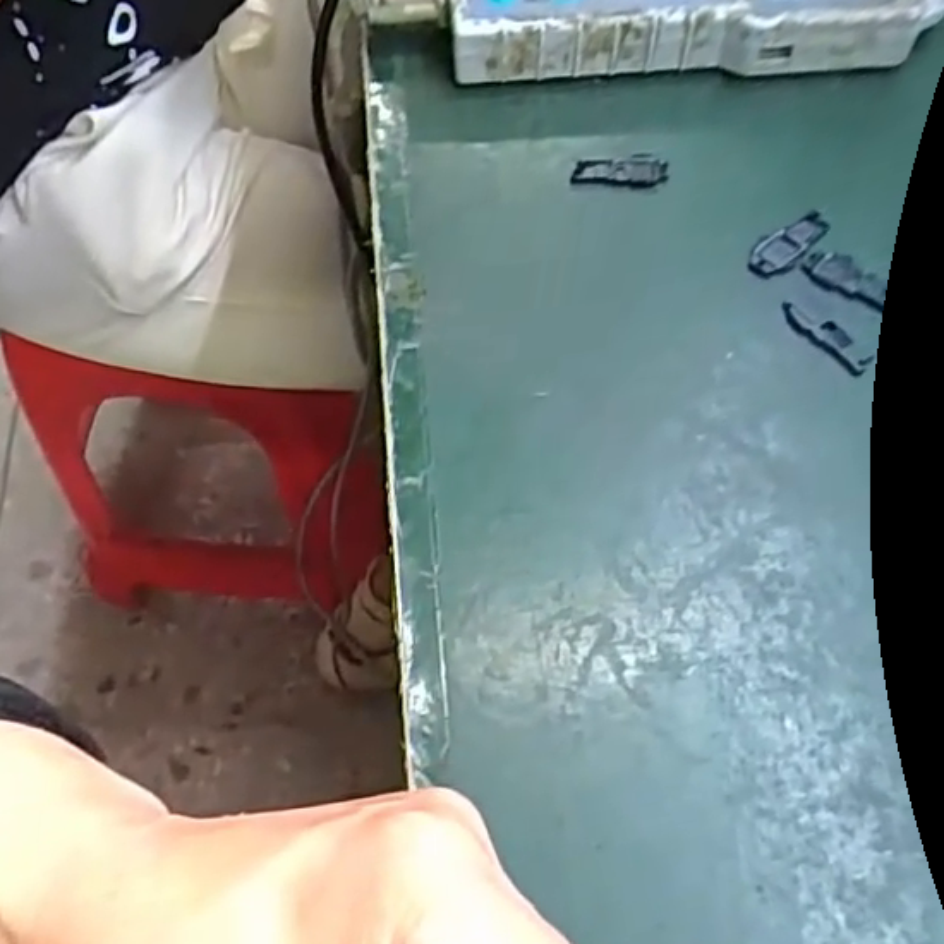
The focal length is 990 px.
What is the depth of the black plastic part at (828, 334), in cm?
36.4
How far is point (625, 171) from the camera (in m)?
0.413
